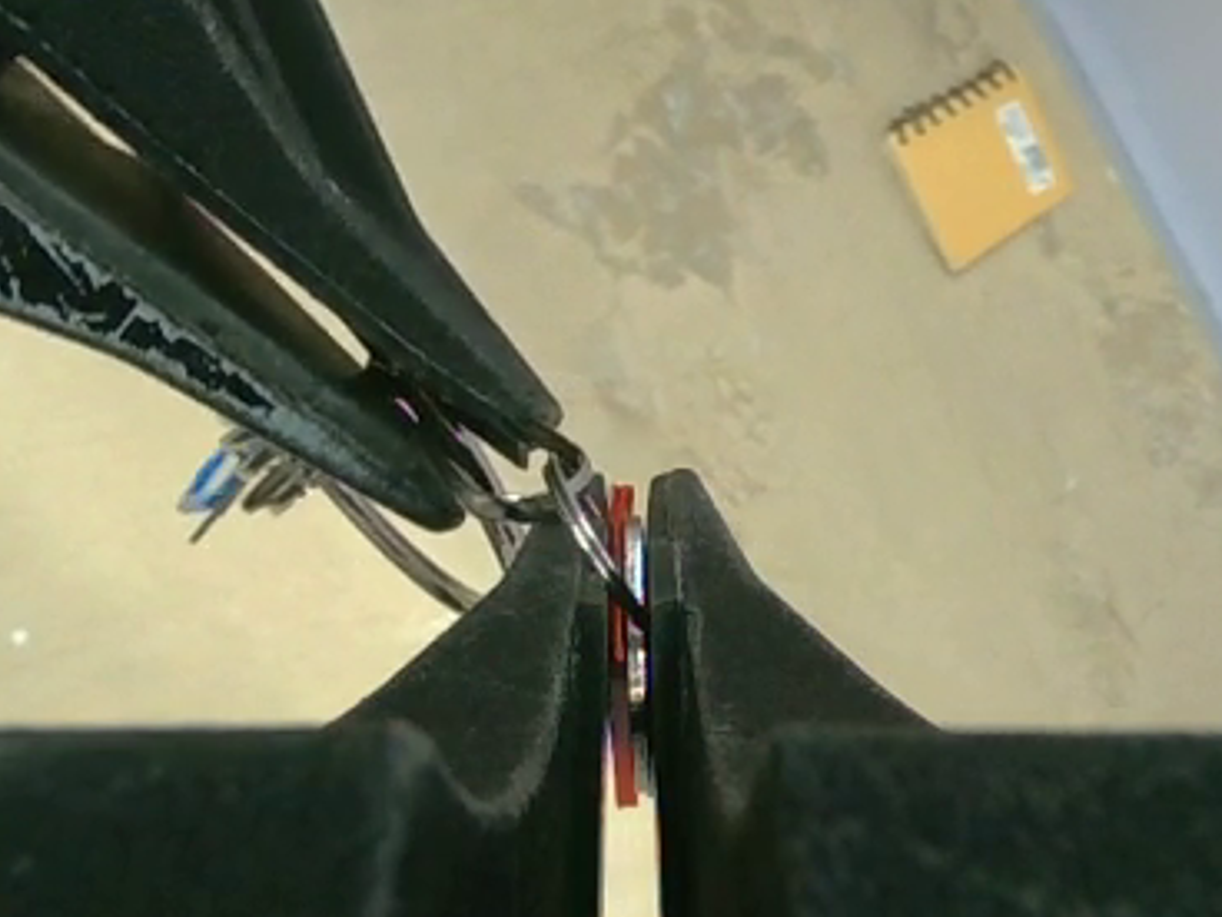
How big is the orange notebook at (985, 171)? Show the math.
True size ≈ 8.3 cm
Edges: (947, 94), (1015, 231)
Apparent size = √((1015 − 947)² + (231 − 94)²) = 153 px
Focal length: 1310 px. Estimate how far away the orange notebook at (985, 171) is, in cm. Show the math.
Distance from the camera = focal length × true size ÷ apparent size = 1310 × 8.3 ÷ 153 = 71.1 cm
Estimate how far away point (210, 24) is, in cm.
10.9
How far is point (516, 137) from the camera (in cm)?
59.4
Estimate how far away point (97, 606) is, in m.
0.49
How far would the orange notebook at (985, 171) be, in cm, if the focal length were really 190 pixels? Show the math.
Distance from the camera = focal length × true size ÷ apparent size = 190 × 8.3 ÷ 153 = 10.3 cm
